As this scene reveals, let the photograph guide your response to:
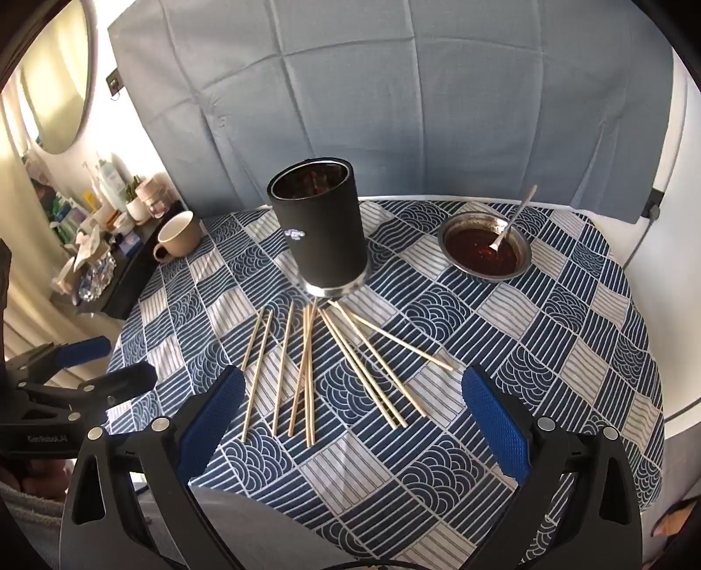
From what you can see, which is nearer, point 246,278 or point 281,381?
point 281,381

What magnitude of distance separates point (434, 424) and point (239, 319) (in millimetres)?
309

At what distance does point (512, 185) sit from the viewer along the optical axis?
421mm

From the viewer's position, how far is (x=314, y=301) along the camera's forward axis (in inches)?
14.59

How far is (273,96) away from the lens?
0.35 meters

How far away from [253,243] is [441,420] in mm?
439

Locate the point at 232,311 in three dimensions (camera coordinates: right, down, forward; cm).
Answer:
(-18.4, 3.3, 39.7)

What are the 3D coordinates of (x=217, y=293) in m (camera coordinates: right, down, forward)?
(-0.229, 0.005, 0.427)

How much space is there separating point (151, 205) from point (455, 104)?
686 millimetres

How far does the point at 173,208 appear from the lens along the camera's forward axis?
554mm

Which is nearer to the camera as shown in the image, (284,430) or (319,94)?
(284,430)

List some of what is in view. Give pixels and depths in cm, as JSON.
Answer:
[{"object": "grey fabric backdrop", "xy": [394, 109], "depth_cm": 35.6}, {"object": "spoon", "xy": [506, 229], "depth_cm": 36.2}, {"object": "holder", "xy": [320, 232], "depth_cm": 30.1}]

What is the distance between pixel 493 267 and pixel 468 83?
0.29m

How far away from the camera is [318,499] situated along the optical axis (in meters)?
0.22

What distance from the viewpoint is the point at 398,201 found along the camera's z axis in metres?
0.50

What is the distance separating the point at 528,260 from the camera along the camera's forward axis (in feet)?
1.05

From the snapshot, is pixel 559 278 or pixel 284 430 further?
pixel 559 278

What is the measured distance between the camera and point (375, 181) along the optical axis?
0.48 meters
